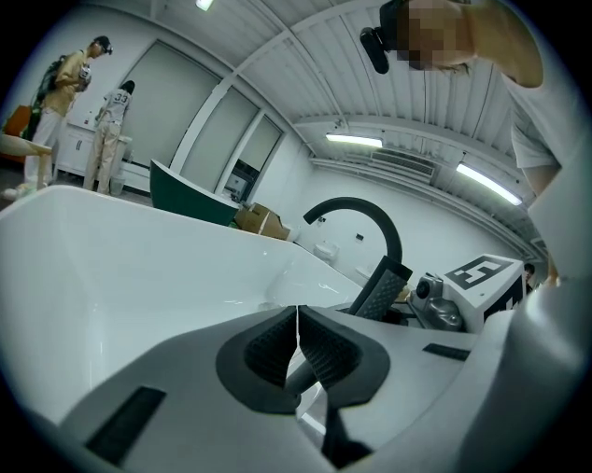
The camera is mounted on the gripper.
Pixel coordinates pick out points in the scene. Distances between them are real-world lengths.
Measured point to point, point column 405, row 140 and point column 275, row 212 are 11.5 feet apart.
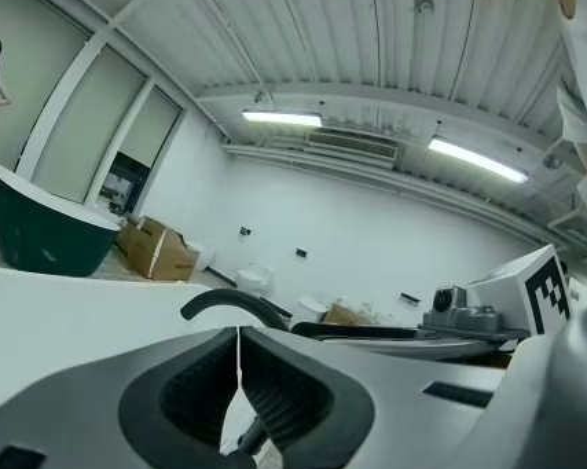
Measured point to point, point column 200, row 162 and point column 389, row 233 are 11.7 feet apart.
